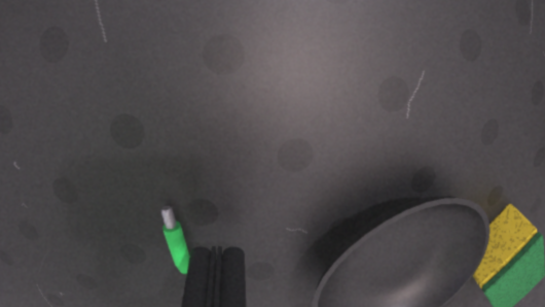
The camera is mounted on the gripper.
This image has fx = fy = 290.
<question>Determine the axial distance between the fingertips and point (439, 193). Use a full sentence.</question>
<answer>Depth-wise, along the approach, point (439, 193) lies in front of the fingers by 0.6 inches.</answer>
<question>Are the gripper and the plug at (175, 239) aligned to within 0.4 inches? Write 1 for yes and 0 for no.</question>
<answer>0</answer>
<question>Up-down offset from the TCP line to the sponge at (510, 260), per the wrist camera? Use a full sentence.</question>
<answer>In the gripper's frame, the sponge at (510, 260) sits relative to its pointing line, up or down, at 0.3 inches down.</answer>
